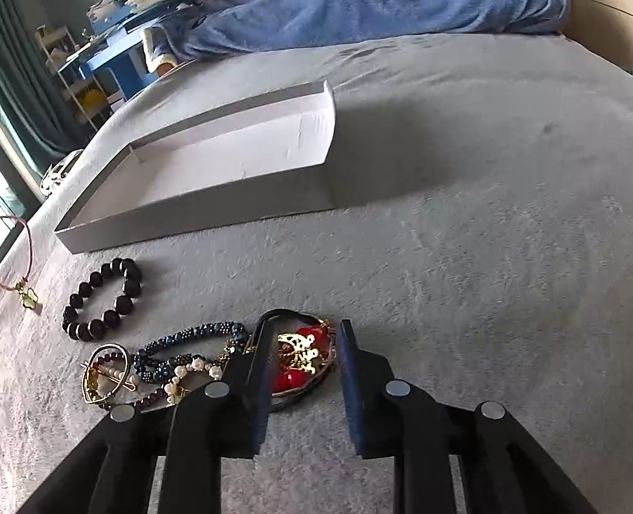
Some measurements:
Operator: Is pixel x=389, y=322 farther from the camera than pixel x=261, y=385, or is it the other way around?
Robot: pixel x=389, y=322
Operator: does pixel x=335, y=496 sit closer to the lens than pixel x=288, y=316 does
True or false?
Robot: True.
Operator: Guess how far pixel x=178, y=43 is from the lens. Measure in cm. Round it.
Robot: 79
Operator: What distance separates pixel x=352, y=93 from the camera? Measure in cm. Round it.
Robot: 37
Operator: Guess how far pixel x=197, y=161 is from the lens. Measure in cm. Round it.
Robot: 33
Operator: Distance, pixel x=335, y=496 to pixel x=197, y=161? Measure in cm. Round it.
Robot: 34
